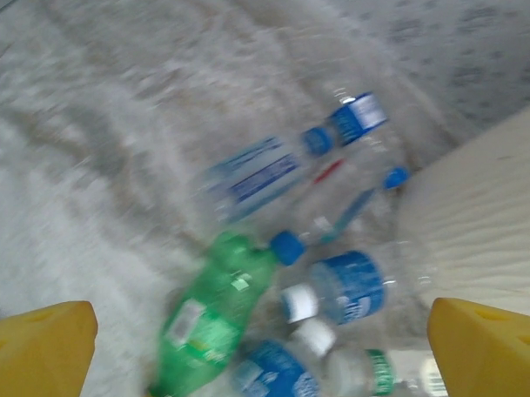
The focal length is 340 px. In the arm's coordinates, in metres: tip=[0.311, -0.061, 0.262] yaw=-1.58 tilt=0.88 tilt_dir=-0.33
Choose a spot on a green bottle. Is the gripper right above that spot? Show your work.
Green bottle: at (205, 312)
Going straight down, the gripper lands at: (172, 323)
Error right in the picture: about 0.024 m
Error up in the picture: about 0.007 m
Picture right, in the arm's axes = (cos(yaw), sin(yaw)) = (cos(-1.58), sin(-1.58)) = (-0.009, -1.000)
Picture up, in the arm's axes = (-sin(yaw), cos(yaw)) = (1.000, -0.009)
Move = error right * picture right + error up * picture up = 0.024 * (-0.009, -1.000) + 0.007 * (1.000, -0.009) = (0.007, -0.024) m
Target = tip + move = (0.311, -0.061) + (0.007, -0.024) = (0.318, -0.085) m
Length of the move = sqrt(0.007^2 + (-0.024)^2) = 0.025 m
Lined up (within 0.02 m)? 0.025 >= 0.02, so no
